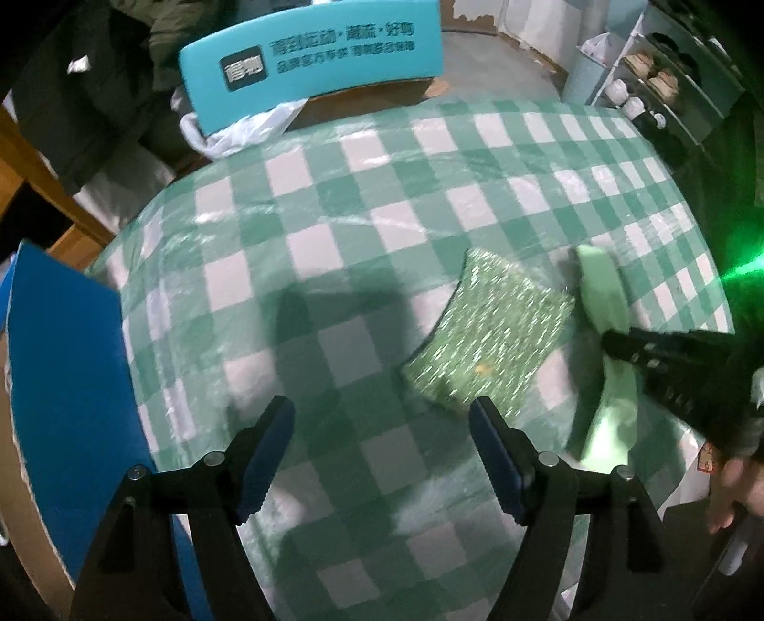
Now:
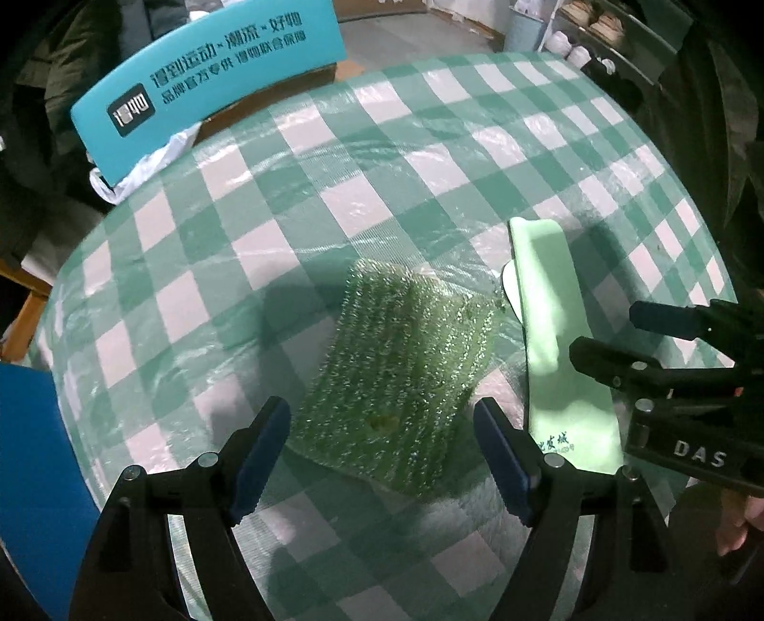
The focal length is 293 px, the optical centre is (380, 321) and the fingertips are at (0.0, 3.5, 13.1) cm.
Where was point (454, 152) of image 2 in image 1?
[541, 184]
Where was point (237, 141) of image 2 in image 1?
[376, 128]
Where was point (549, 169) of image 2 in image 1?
[605, 212]
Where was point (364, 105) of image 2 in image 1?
[480, 129]
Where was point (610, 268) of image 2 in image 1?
[640, 295]
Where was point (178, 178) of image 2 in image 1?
[318, 143]
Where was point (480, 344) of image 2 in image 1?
[554, 325]
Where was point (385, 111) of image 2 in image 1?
[495, 138]
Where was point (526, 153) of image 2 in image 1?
[590, 195]
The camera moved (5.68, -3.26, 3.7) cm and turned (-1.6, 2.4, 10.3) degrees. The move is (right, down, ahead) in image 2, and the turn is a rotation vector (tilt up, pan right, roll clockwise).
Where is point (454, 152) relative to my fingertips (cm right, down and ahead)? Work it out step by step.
In image 1: (541, 184)
Lens distortion: too large to triangulate
Depth by eye ≈ 16.9 cm
Right of the camera ≈ 5.0 cm
Down from the camera ≈ -11.4 cm
Offset = (right, down, depth) − fingertips = (5.0, -11.4, 16.9) − (0.0, 3.5, 13.1) = (5.0, -14.9, 3.8) cm
Between the fingers? no
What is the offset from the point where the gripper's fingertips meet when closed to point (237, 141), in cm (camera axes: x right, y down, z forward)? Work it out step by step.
In image 1: (376, 128)
Lens distortion: too large to triangulate
Depth by eye ≈ 15.2 cm
Right of the camera ≈ -9.6 cm
Down from the camera ≈ -12.1 cm
Offset = (right, down, depth) − fingertips = (-9.6, -12.1, 15.2) − (0.0, 3.5, 13.1) = (-9.6, -15.6, 2.1) cm
Between the fingers? no
